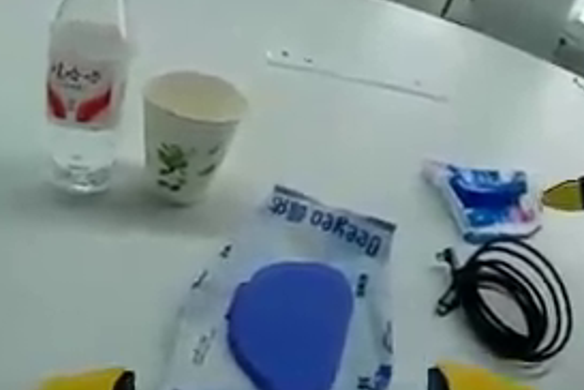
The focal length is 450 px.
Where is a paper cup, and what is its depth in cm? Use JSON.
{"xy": [191, 133], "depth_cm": 28.8}
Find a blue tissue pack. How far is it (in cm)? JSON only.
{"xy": [484, 196], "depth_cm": 43.7}
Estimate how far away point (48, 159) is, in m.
0.325
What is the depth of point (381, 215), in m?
0.399
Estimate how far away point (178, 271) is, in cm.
28.5
